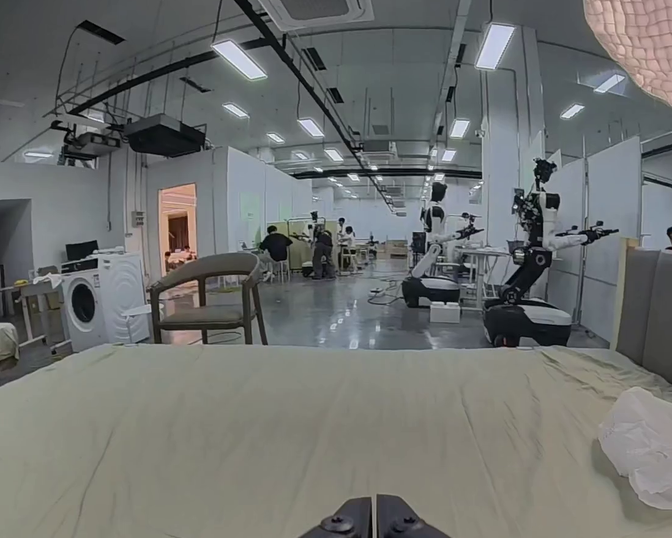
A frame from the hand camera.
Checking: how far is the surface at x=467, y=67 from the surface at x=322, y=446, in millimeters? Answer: approx. 7524 millimeters
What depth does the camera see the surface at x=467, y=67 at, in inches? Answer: approx. 237.9 inches
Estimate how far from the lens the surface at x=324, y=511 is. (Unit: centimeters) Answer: approx. 35.4 centimeters
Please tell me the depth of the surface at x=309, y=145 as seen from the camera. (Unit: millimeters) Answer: approx. 8271 millimeters
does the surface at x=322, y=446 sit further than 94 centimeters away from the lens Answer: no
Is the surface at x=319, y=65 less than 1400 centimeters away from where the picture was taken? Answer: yes
